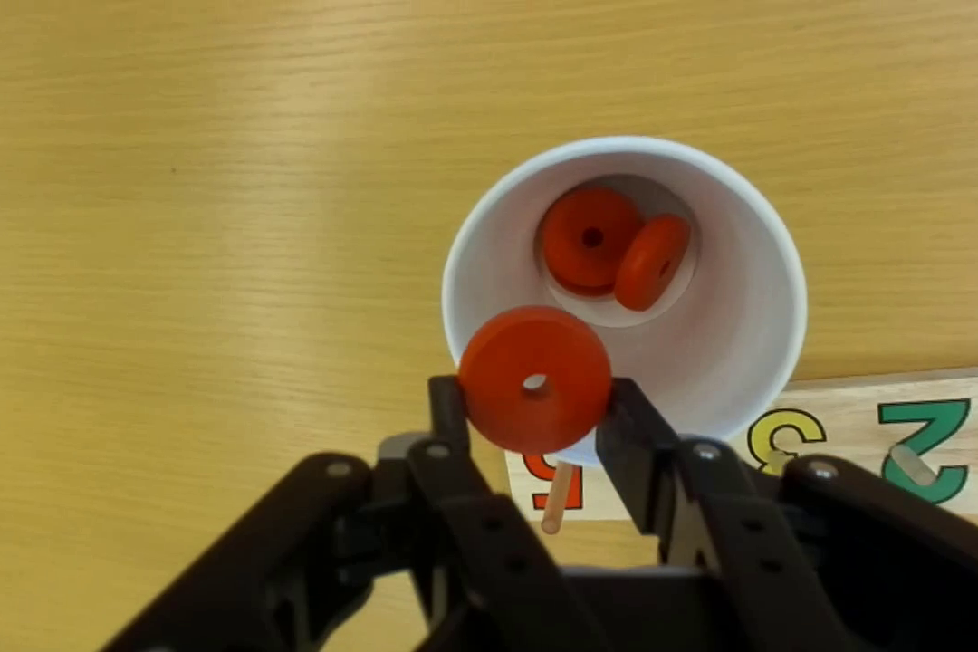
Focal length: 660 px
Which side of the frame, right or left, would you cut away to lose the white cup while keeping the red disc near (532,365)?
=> Right
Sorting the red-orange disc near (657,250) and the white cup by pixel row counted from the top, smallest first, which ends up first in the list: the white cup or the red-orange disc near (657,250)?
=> The red-orange disc
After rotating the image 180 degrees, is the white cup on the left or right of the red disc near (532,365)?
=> Left
